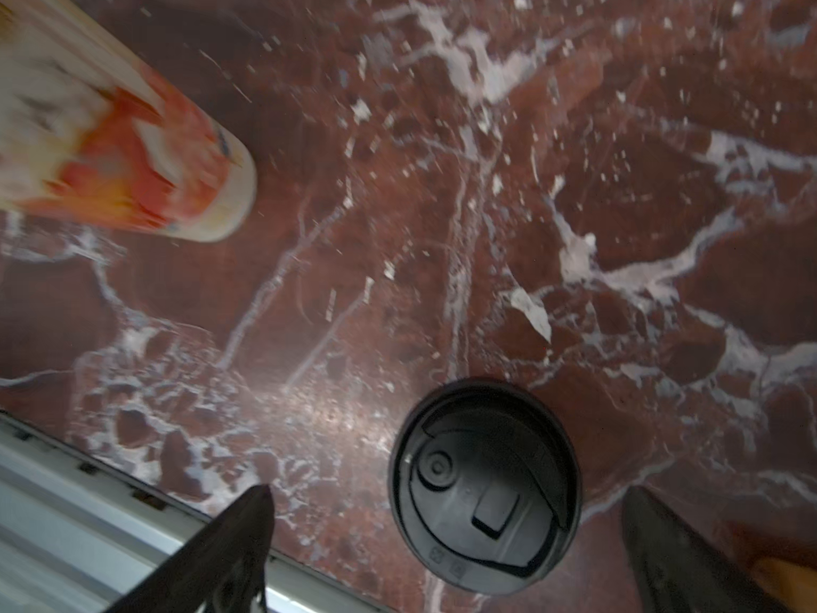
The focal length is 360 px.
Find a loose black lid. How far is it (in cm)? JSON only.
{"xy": [484, 484], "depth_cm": 15.6}
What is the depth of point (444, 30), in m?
0.19
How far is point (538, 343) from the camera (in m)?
0.17
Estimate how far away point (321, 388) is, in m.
0.19
